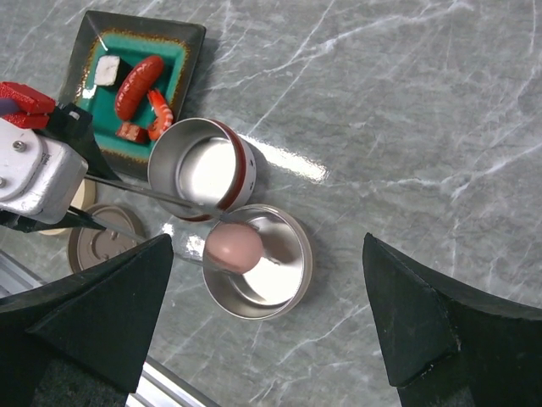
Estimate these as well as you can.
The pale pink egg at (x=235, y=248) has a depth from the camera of 297 millimeters.
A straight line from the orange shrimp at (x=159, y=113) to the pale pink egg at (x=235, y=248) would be 218 millimeters long.
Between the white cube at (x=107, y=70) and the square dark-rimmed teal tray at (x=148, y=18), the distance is 88 millimeters.
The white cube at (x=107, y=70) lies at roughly 437 millimeters from the camera.
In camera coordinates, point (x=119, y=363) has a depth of 101 millimeters.
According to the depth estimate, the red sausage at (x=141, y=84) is 422 millimeters from the camera.
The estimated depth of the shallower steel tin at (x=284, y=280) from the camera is 363 millimeters.
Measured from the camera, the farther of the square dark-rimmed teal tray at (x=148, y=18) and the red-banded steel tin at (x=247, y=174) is the square dark-rimmed teal tray.
